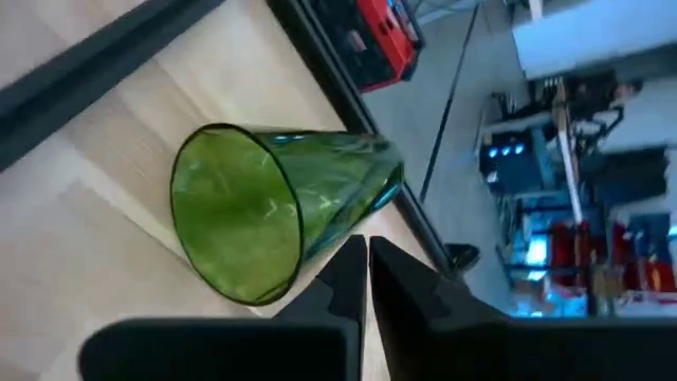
depth at pixel (442, 127) (meters): 2.66
farther target (pixel (642, 102), pixel (108, 272)): pixel (642, 102)
more distant: pixel (454, 118) or pixel (492, 206): pixel (492, 206)
camera range to pixel (491, 234) (meters): 3.31
